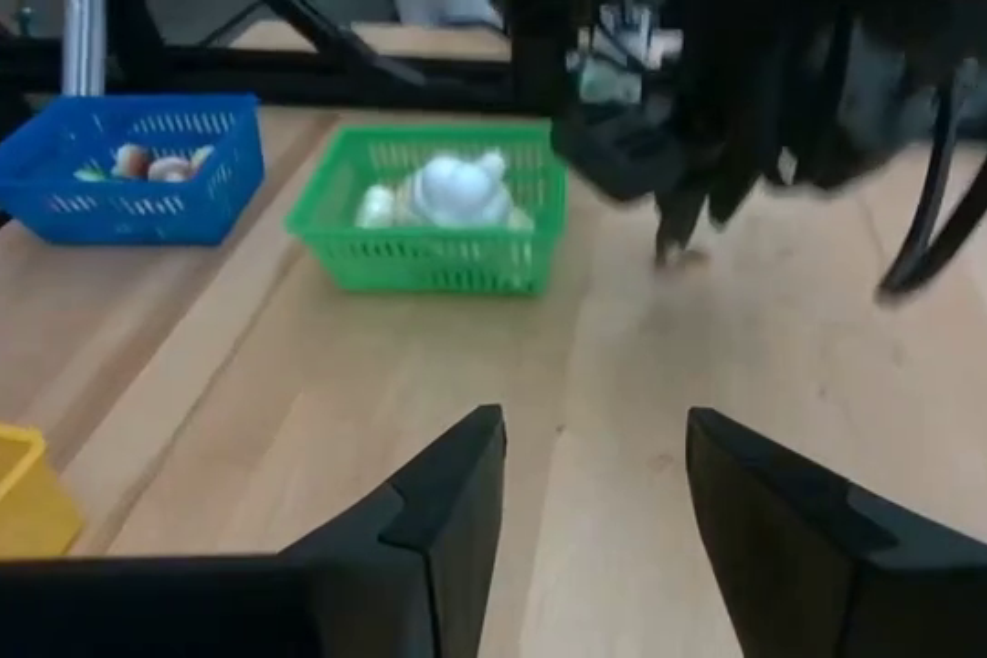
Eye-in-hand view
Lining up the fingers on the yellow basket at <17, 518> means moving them 8.3 inches to the left and 3.5 inches down.
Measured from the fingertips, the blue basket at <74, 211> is 16.6 inches away.
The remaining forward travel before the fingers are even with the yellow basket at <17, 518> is 3.5 inches.
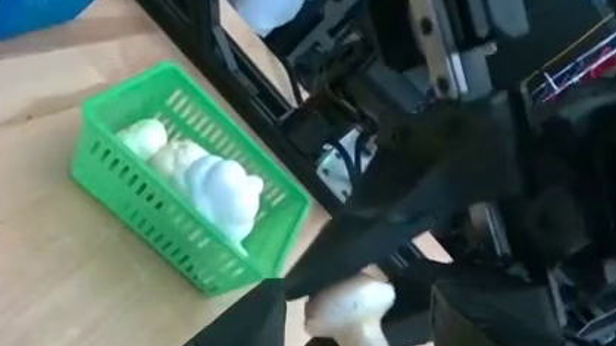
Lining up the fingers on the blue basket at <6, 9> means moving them 8.0 inches to the left and 2.9 inches up.
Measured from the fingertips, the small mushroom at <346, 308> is 1.5 inches away.
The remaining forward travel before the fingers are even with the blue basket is 9.0 inches.
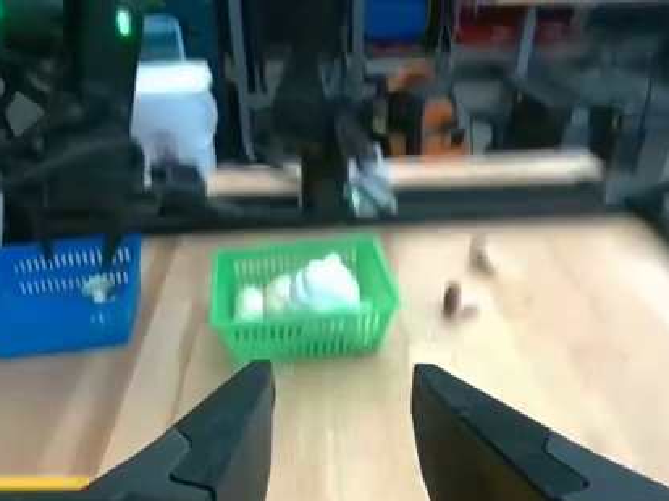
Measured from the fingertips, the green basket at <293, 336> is 12.4 inches away.
